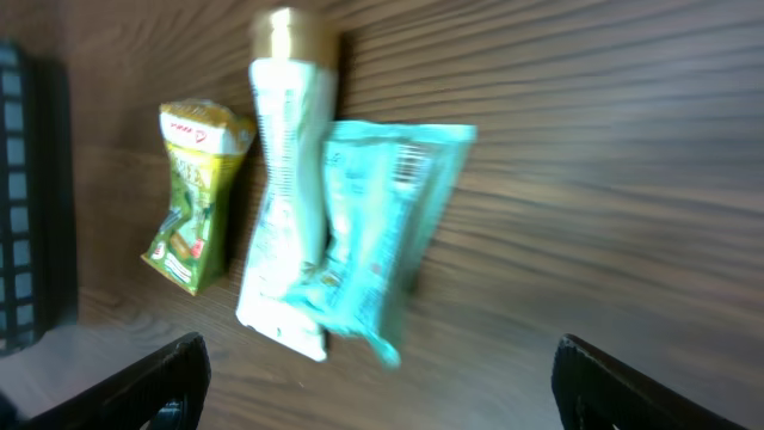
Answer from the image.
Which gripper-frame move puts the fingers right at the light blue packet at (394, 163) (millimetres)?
8 millimeters right; 12 millimeters up; 121 millimeters forward.
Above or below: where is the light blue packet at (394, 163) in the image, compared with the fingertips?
Above.
